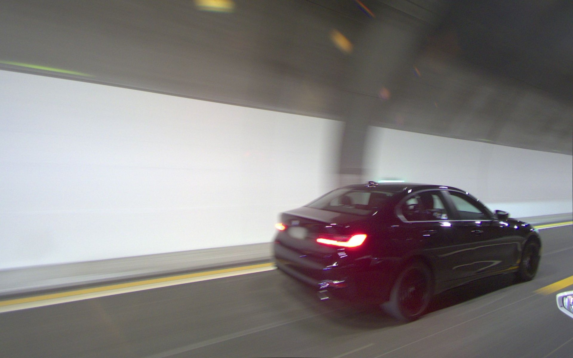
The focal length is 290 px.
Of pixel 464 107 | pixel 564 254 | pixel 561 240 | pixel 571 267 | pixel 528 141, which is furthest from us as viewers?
pixel 528 141

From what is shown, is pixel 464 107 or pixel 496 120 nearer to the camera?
pixel 464 107

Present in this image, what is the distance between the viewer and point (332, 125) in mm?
7899

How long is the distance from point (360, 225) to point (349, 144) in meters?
5.48

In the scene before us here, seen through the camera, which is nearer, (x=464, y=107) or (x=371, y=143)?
(x=371, y=143)

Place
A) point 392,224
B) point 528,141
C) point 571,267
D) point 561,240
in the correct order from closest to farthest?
point 392,224 < point 571,267 < point 561,240 < point 528,141

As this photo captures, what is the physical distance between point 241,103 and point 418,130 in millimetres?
6127

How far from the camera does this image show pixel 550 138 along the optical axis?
46.5ft

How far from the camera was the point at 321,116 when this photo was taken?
25.0ft

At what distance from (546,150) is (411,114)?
10.4 m

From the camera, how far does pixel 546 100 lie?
1210 centimetres

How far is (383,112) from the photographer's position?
8598mm

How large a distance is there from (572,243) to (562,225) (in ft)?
13.0

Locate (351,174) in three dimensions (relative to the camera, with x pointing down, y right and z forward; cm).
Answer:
(-19, 182, 852)

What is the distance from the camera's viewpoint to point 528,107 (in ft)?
39.0

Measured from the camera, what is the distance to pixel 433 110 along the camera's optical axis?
9495 mm

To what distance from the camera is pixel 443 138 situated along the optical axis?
10379mm

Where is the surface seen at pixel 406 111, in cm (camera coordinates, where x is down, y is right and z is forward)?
(-206, 361, 897)

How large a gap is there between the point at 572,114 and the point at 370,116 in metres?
12.3

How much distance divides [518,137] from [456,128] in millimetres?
4564

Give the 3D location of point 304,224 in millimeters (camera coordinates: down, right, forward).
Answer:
(397, 154, 2831)

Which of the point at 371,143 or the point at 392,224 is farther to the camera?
the point at 371,143

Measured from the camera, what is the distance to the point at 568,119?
13856mm
